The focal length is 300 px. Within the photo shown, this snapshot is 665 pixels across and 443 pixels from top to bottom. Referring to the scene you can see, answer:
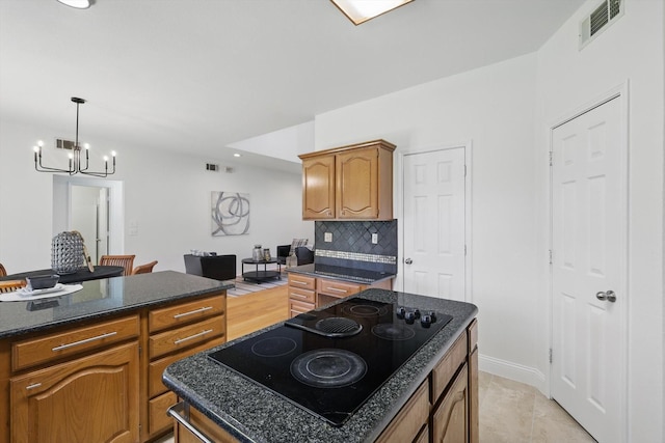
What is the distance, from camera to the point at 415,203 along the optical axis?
120 inches

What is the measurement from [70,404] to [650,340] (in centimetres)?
287

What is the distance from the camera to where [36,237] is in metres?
4.32

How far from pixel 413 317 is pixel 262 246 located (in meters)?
6.96

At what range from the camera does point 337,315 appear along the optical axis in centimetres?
145

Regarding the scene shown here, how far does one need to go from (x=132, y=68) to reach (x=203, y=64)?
0.67 meters

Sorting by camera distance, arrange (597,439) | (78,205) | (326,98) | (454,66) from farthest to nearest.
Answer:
1. (78,205)
2. (326,98)
3. (454,66)
4. (597,439)

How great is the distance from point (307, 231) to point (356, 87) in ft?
22.1

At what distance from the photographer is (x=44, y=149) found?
4.45 m

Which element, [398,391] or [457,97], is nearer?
[398,391]

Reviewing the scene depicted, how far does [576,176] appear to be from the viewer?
203 centimetres

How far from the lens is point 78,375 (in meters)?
1.44

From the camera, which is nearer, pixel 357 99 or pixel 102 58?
pixel 102 58

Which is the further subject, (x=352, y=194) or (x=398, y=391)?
(x=352, y=194)

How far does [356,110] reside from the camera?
351 cm

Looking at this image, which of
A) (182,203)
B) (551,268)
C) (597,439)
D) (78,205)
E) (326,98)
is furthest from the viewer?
(182,203)

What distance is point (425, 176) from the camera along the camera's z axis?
3000 mm

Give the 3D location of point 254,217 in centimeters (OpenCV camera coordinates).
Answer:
(-204, -11, 771)

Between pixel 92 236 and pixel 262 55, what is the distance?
4781mm

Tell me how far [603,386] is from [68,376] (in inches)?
115

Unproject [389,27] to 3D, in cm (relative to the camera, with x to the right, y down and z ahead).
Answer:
(41, -142, 216)

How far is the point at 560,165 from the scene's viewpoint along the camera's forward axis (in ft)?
7.15

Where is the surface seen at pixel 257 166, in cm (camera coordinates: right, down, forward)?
(-197, -144, 773)
